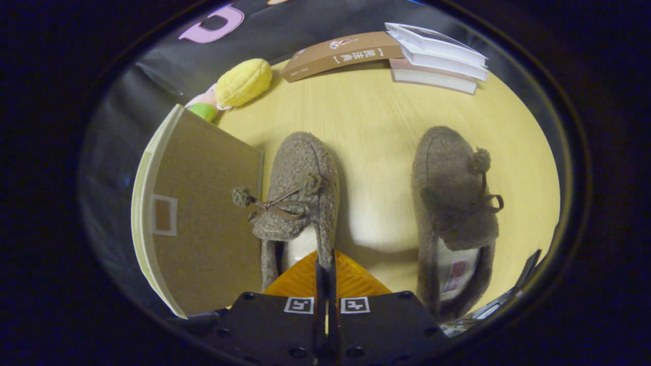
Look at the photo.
est. distance the spot at (351, 65) to the table at (366, 112): 20 cm
larger camera distance the spot at (331, 135) or the spot at (369, 296): the spot at (331, 135)
distance between the spot at (216, 182) and the spot at (321, 258): 15 cm
the table at (366, 112) distance to camera: 22 cm
